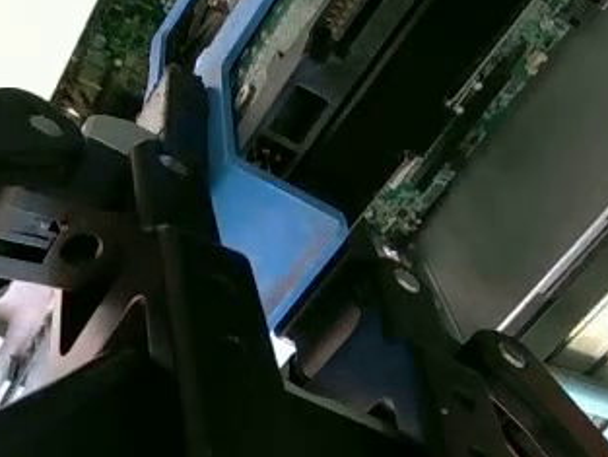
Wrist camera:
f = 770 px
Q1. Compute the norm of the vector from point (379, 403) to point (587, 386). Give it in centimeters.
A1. 55.5 cm

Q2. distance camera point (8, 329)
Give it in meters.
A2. 0.533 m

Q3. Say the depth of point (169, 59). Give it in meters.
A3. 0.207 m

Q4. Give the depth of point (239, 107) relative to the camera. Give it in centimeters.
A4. 14.5 cm

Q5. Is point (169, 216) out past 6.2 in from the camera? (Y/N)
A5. N

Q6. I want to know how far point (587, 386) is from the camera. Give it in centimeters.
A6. 61.6 cm

